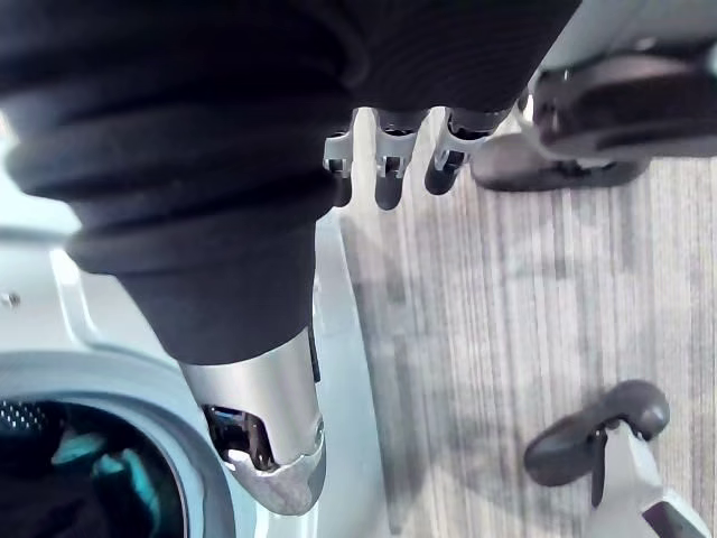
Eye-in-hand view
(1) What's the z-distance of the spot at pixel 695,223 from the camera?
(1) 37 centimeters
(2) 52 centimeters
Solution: 1
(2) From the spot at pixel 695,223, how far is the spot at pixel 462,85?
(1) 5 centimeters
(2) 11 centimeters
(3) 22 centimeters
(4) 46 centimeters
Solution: 4
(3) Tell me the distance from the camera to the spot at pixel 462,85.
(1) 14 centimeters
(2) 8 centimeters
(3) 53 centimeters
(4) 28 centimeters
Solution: 2
